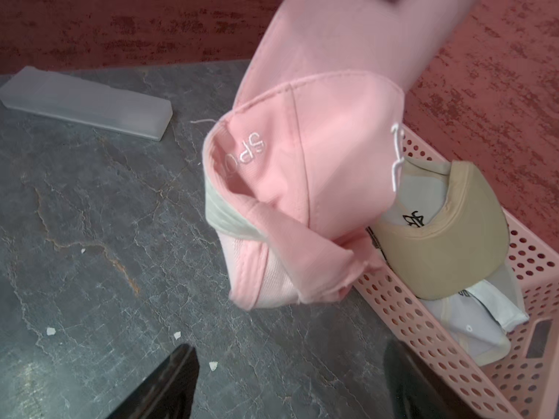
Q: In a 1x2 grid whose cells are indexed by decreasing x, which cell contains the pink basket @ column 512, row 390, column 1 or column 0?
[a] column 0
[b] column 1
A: [a] column 0
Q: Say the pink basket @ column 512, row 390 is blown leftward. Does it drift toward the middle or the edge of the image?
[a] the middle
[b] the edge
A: [a] the middle
